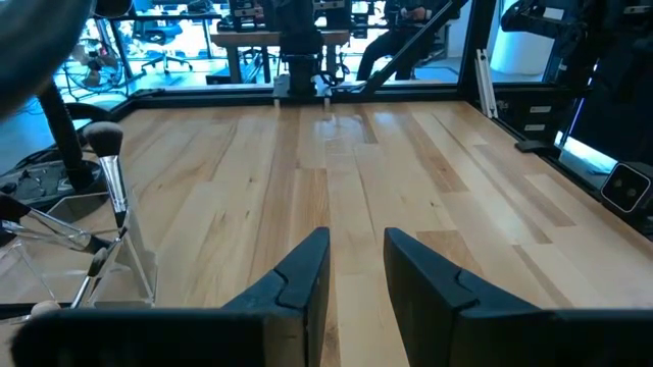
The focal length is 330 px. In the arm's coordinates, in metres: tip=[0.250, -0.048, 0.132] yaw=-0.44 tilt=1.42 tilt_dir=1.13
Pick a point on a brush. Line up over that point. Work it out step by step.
Brush: at (103, 133)
Where the gripper would land: below the image
Gap right in the image ≈ -0.192 m
Gap up in the image ≈ 0.165 m
Image right, in the arm's axes = (cos(yaw), sin(yaw)) = (cos(-0.44), sin(-0.44)) = (0.905, -0.426)
Image up, in the arm's axes = (-sin(yaw), cos(yaw)) = (0.426, 0.905)
Move = gap right * image right + gap up * image up = -0.192 * (0.905, -0.426) + 0.165 * (0.426, 0.905) = (-0.103, 0.231) m
Goal = tip + move = (0.250, -0.048) + (-0.103, 0.231) = (0.147, 0.183) m
Distance to move = sqrt((-0.103)^2 + 0.231^2) = 0.253 m
Lined up before moving (within 0.02 m)? 0.253 >= 0.02, so no
